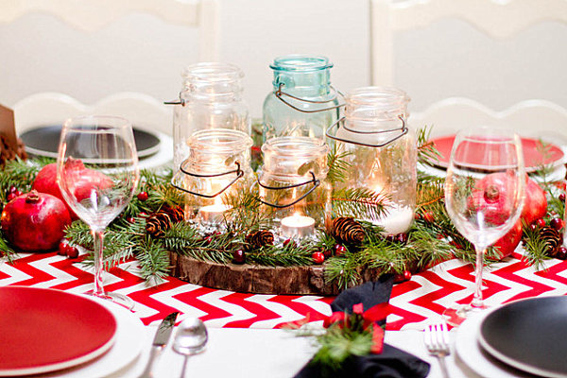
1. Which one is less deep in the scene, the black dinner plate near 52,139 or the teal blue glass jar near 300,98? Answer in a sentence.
Of the black dinner plate near 52,139 and the teal blue glass jar near 300,98, the shallower in depth is the teal blue glass jar.
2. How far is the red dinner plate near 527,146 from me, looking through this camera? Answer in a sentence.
The z-distance from the camera to the red dinner plate near 527,146 is 1.75 m.
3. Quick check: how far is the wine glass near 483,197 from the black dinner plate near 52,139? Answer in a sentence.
The wine glass near 483,197 and the black dinner plate near 52,139 are 0.88 m apart.
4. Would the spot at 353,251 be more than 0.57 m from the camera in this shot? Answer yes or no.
Yes.
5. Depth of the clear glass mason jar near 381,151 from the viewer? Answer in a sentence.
From the viewpoint of this photo, the clear glass mason jar near 381,151 is 1.32 m away.
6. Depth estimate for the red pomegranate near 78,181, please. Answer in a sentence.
The camera sees the red pomegranate near 78,181 at a depth of 1.18 m.
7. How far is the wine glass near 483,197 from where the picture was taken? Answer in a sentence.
Along the camera's viewing axis, the wine glass near 483,197 is 1.17 m out.
